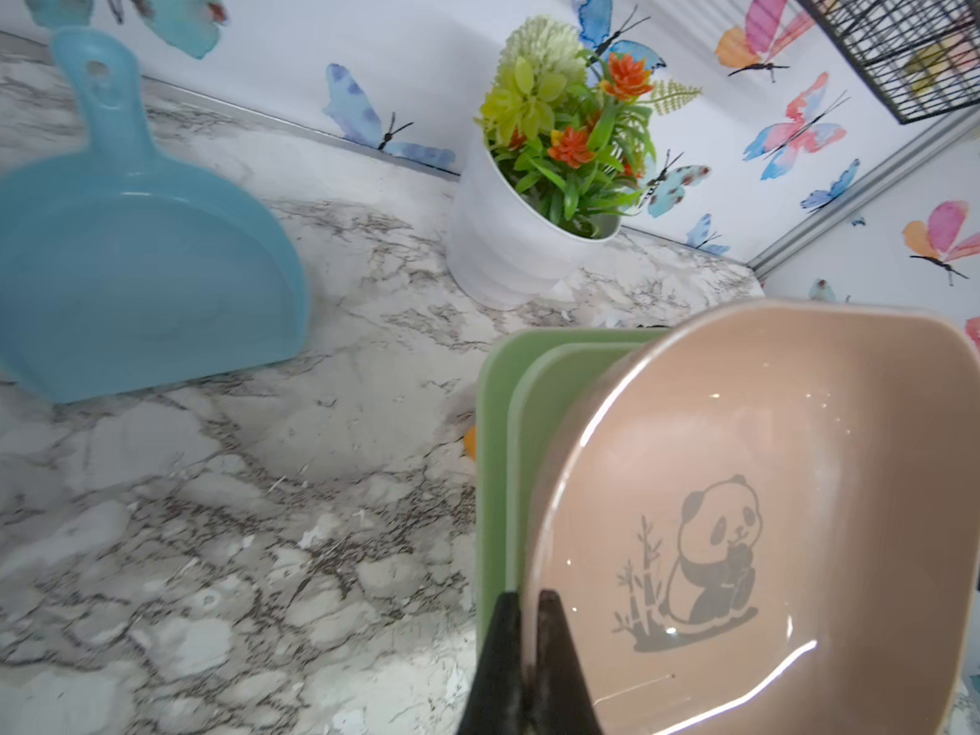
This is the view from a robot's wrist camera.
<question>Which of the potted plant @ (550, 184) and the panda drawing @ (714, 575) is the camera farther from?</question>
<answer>That's the potted plant.</answer>
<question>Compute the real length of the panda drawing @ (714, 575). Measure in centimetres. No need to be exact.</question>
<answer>It comes to about 5 centimetres.</answer>
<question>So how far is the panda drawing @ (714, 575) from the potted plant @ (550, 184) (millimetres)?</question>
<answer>~235 millimetres</answer>
